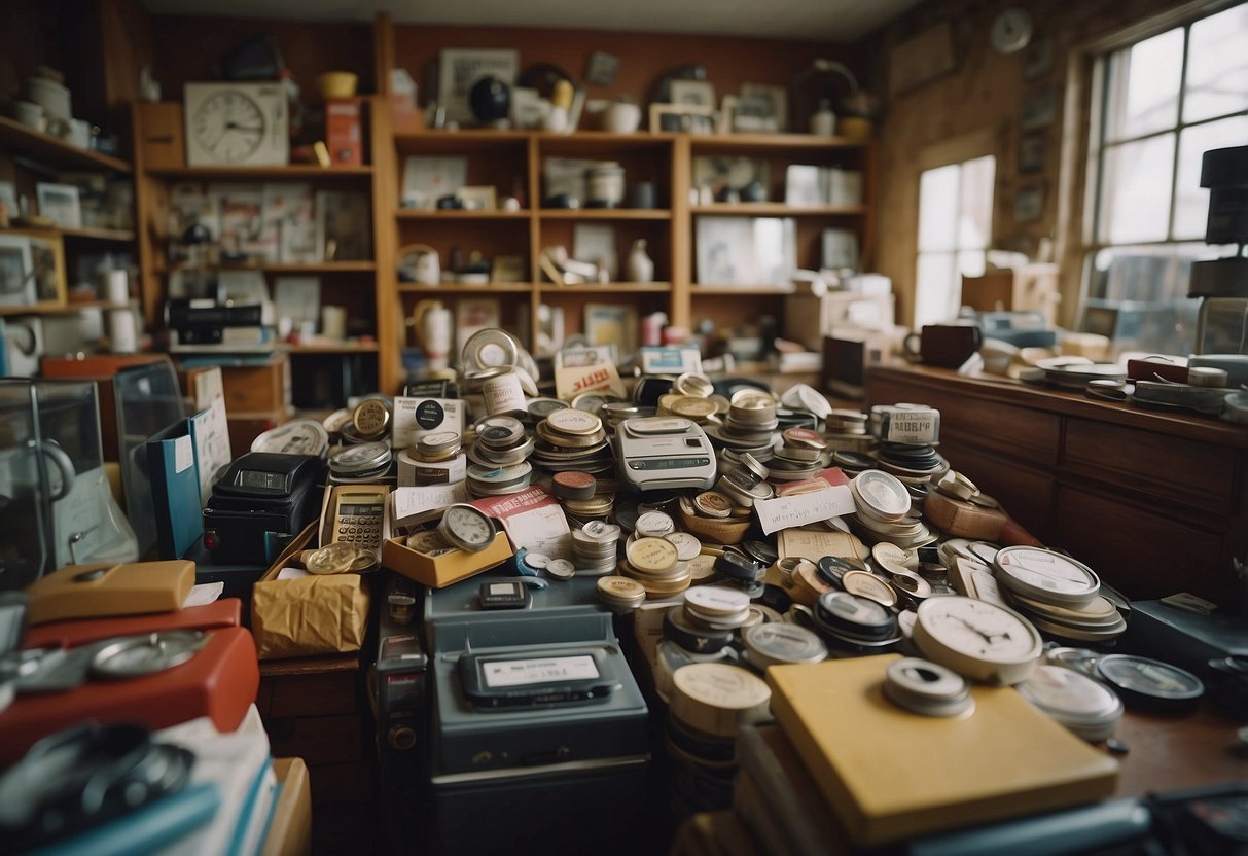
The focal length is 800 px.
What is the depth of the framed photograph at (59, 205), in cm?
378.3
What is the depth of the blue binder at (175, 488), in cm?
216.6
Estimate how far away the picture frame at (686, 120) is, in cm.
481.2
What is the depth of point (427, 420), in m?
2.545
